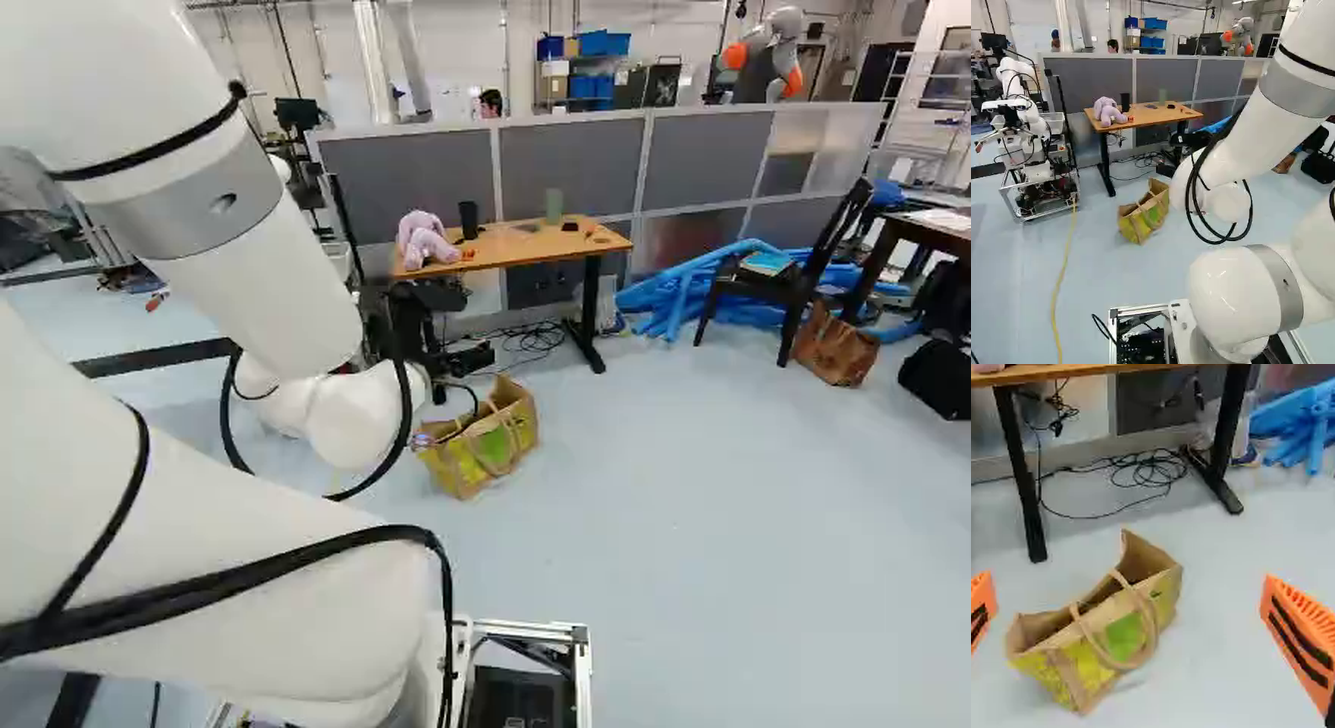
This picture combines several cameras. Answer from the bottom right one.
Operator: Judge whether pixel (1153, 712) lies more than 1800 mm away from the camera. Return a boolean.
Robot: false
Operator: depth from camera for the floor at (1228, 724)
[mm] Roughly is fine.
Robot: 944 mm
Operator: Estimate the real-world distance between pixel (1159, 592) and the floor at (1228, 724). [mm] Roughly is fine.
Robot: 381 mm
Operator: Roughly how far is pixel (1004, 586) from pixel (1153, 712) in the actual scene? [mm] Roughly is fine.
Robot: 647 mm
Operator: What's the distance to pixel (1175, 420) from the camera position? [mm] Roughly is fine.
Robot: 1784 mm
Operator: How much more depth does pixel (1043, 436) have than pixel (1004, 586)? [mm] Roughly is fine.
Robot: 354 mm
Operator: Please tell me the depth of pixel (981, 658) as seen from the camera. [mm] Roughly is fine.
Robot: 1006 mm
